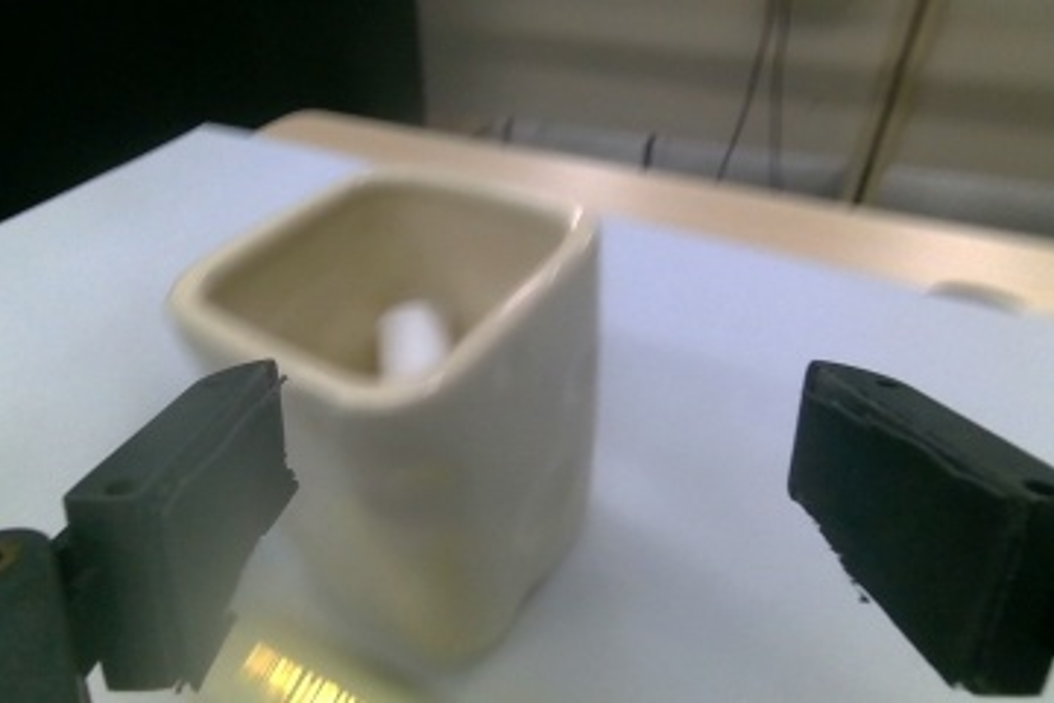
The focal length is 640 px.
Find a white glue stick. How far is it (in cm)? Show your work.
Pixel: (414, 335)
Edges: (379, 338), (449, 338)
Span in pixels = 449 - 379 = 70 px
Real span ≈ 2.2 cm
Depth = focal length * real span / span in pixels = 640 * 2.2 / 70 = 20.1 cm
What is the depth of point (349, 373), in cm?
19.7
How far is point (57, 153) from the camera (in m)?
0.794
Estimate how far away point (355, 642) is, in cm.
18.8
